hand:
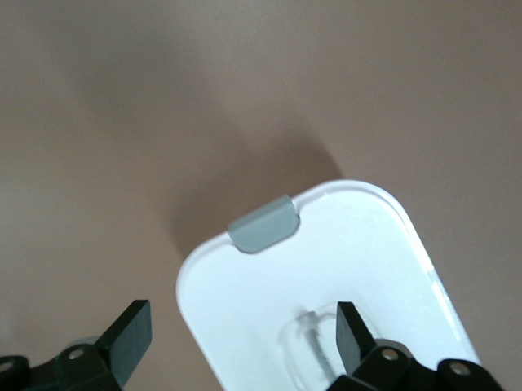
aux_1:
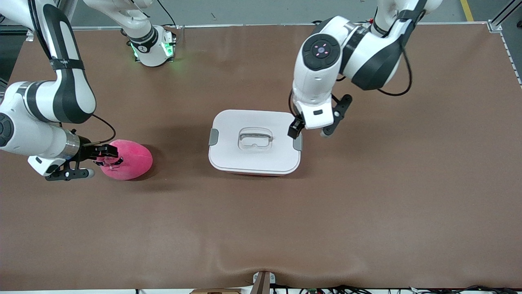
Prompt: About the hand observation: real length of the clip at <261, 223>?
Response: Around 65mm

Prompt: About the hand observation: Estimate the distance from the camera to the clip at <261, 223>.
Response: Around 280mm

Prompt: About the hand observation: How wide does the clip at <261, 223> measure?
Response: Around 36mm

